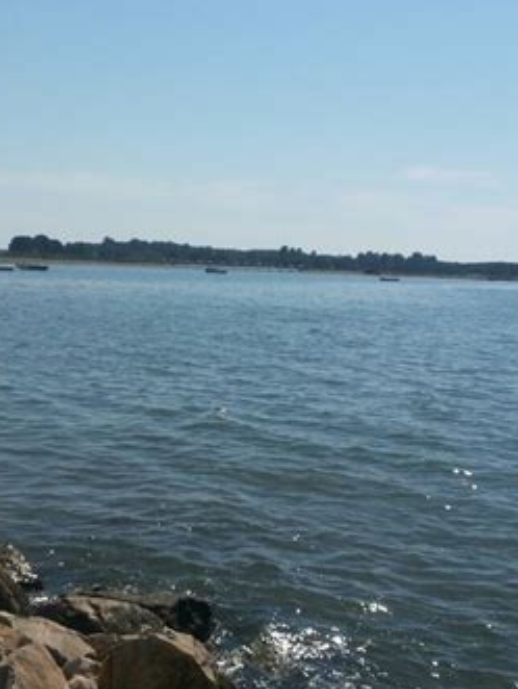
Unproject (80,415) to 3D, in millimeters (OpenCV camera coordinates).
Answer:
(-4718, 1876, 27148)

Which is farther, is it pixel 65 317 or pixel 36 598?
pixel 65 317

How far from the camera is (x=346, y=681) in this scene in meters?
11.4

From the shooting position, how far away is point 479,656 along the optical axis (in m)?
12.2

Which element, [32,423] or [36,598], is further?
[32,423]

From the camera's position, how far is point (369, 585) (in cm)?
1439

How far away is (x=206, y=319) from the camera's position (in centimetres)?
7651

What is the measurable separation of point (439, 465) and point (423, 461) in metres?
0.47

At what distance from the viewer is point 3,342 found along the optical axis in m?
49.0

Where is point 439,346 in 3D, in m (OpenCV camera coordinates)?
(10.20, 0.14, 58.63)

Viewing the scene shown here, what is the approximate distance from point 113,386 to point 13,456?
484 inches

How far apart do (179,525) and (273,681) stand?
18.8 feet

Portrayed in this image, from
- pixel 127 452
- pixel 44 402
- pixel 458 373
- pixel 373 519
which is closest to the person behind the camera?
pixel 373 519

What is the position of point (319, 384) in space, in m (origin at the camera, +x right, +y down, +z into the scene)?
(2.14, 1.42, 36.74)

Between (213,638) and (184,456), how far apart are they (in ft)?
32.9

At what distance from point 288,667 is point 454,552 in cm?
521

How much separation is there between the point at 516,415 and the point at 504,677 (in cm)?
2057

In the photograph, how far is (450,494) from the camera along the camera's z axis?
20.0m

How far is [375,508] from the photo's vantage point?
18.5 metres

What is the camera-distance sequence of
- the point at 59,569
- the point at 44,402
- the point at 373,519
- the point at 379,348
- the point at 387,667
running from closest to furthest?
the point at 387,667, the point at 59,569, the point at 373,519, the point at 44,402, the point at 379,348

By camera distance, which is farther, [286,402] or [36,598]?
[286,402]

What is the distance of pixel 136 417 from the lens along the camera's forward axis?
27447mm

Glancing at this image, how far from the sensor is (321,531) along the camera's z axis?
664 inches
